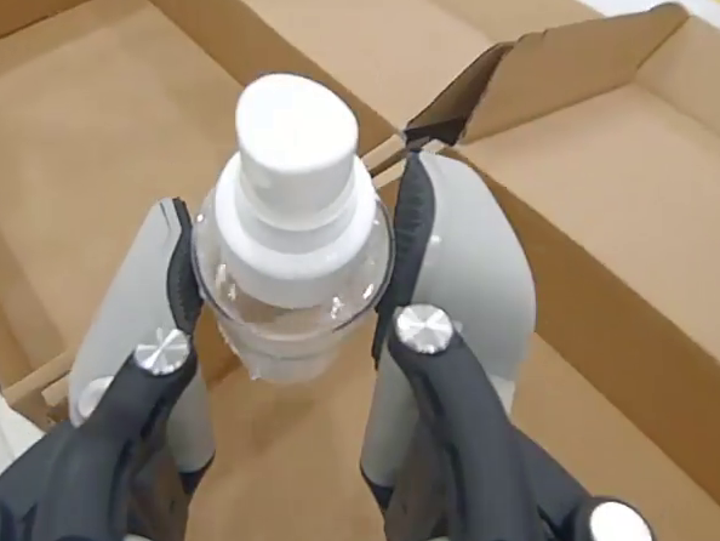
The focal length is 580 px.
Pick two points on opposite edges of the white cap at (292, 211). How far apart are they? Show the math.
Actual span ≈ 3.7 cm
Opposite edges: (269, 302), (325, 87)
Span in the image = sqrt((325 - 269)^2 + (302 - 87)^2) = 222 px
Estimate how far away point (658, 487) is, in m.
0.248
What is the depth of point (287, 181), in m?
0.082
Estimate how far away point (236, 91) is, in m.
0.401
